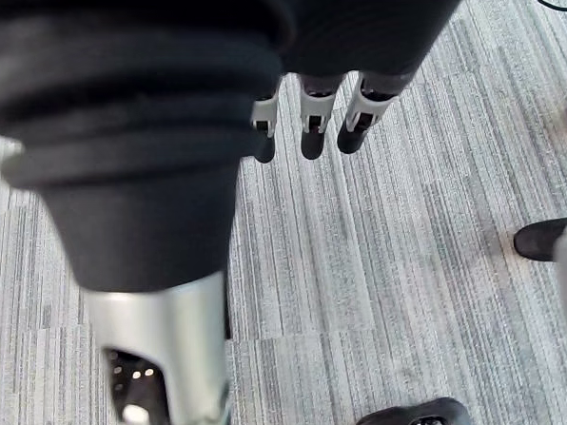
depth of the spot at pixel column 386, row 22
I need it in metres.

That's 0.076 m.

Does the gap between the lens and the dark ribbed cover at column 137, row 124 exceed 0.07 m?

yes

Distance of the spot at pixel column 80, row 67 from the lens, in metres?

0.090 m or so.

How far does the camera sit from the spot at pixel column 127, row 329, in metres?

Maybe 0.115 m.

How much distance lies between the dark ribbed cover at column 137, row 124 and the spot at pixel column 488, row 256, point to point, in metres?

Around 0.605 m, point to point.

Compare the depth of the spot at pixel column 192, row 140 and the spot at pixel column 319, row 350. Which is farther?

The spot at pixel column 319, row 350 is the more distant one.

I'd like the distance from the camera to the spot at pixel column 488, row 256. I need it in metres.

I'd say 0.527 m.

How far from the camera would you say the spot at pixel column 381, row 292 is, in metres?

Its depth is about 0.554 m.

